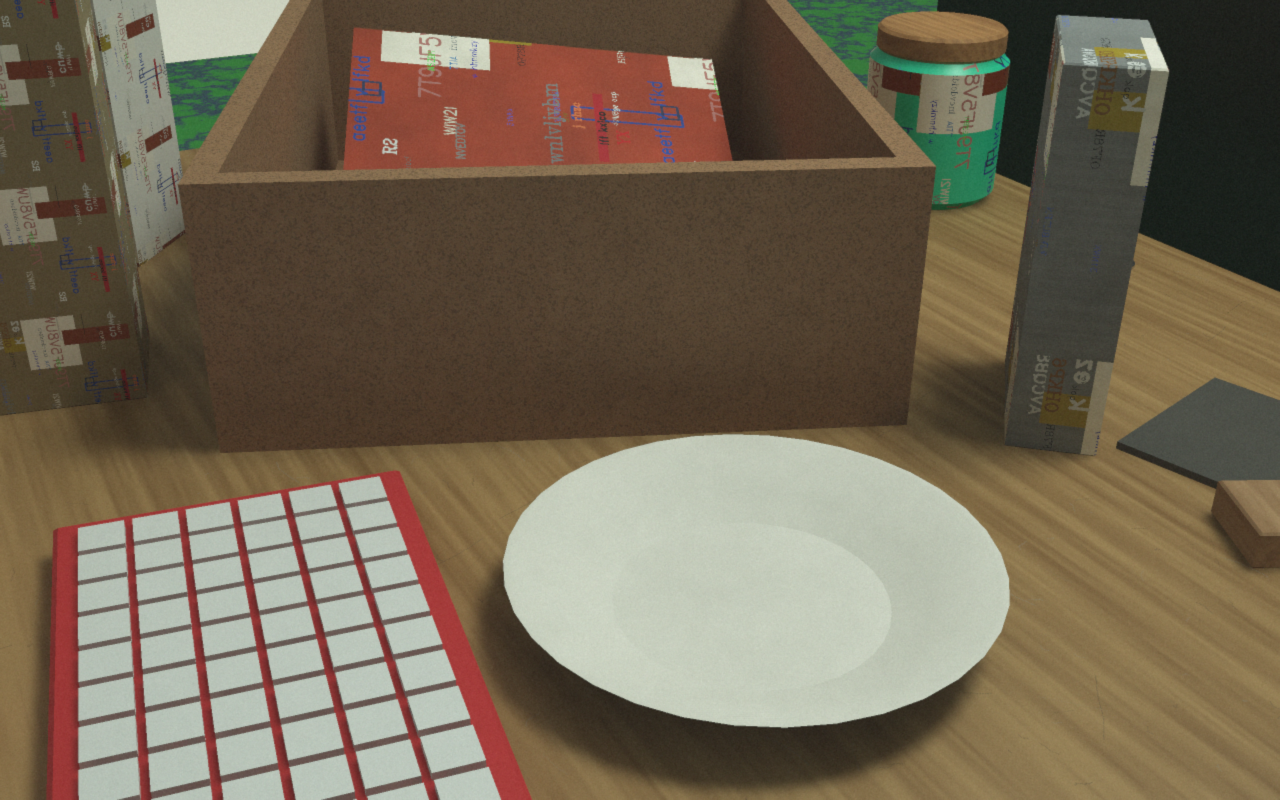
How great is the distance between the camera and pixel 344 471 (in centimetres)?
57.2

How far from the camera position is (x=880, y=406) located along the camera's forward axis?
60.6 cm

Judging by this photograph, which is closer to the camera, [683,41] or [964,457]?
[964,457]

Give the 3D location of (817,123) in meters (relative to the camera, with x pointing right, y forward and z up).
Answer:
(0.092, 0.707, 0.143)

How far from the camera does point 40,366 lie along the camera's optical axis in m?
0.607

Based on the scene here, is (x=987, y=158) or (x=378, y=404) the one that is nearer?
(x=378, y=404)

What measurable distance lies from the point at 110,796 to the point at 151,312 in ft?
1.243

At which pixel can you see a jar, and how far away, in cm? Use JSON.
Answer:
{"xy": [945, 95], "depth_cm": 81.7}

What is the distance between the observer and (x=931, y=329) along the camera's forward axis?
70.1cm

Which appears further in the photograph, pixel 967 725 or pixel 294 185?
pixel 294 185

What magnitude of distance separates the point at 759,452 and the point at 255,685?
220 mm

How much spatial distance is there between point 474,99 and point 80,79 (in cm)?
27.8

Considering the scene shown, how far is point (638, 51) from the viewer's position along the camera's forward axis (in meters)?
0.910

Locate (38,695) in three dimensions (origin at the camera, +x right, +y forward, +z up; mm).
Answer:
(-196, 446, -96)

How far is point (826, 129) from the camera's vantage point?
68.8 cm

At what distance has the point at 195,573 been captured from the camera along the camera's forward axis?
47.8cm

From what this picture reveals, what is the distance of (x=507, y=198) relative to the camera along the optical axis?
0.544m

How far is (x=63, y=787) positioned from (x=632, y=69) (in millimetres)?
574
